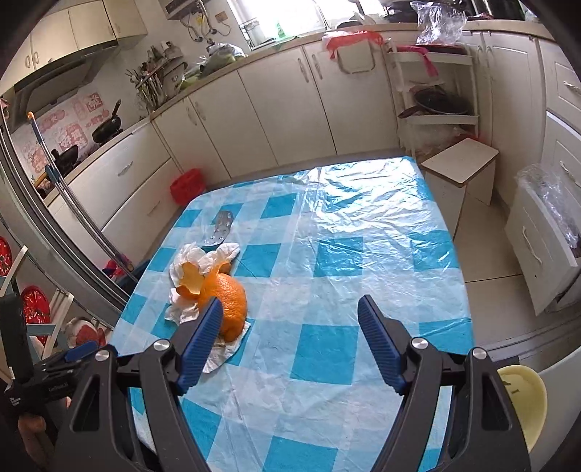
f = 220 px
Q1. Which sits closer to the camera, the surface at <171, 141> or the surface at <198, 259>, in this frame?
A1. the surface at <198, 259>

Q2. Please tell me the depth of the surface at <272, 365> as seen from the camera.
A2. 7.3 in

Q3. For this image, determine the depth of the surface at <296, 320>.
A3. 8.4 in

Q4. In terms of depth, which comes first from the camera: the surface at <369, 155> or the surface at <125, 114>?
A4. the surface at <369, 155>

Q5. Distance of the surface at <369, 155> relative to the surface at <171, 141>?
A5. 51.1 in

Q6. What's the depth of the surface at <264, 133> in this frame?
A6. 46.0 in

Q7. What is the true 3D distance from the surface at <198, 259> to the surface at <264, 133>?
A7. 42.6 in

